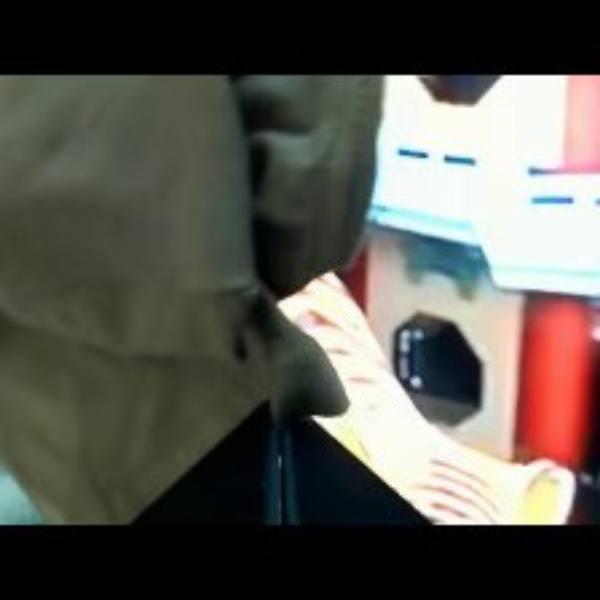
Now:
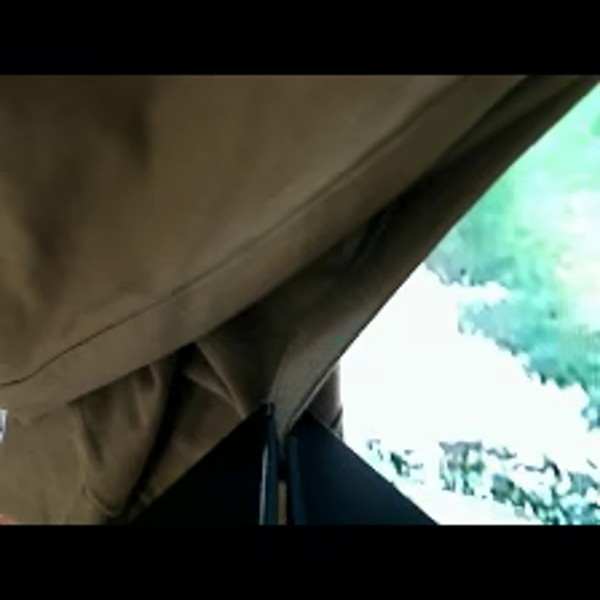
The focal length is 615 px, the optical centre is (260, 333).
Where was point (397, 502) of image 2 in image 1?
on the gripper
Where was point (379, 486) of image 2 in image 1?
on the gripper
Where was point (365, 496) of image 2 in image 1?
on the gripper
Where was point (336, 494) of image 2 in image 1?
on the gripper
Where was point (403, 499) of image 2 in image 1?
on the gripper
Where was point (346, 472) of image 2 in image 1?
on the gripper
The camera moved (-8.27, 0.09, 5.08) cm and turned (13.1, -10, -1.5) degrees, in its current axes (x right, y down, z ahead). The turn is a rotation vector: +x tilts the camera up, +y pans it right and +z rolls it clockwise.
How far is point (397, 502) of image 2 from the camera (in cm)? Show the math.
Match in image 1: it moves with the camera, so can't triangulate
Depth ≈ 10.9 cm
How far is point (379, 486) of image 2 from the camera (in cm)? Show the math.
Match in image 1: it moves with the camera, so can't triangulate
Depth ≈ 11.5 cm
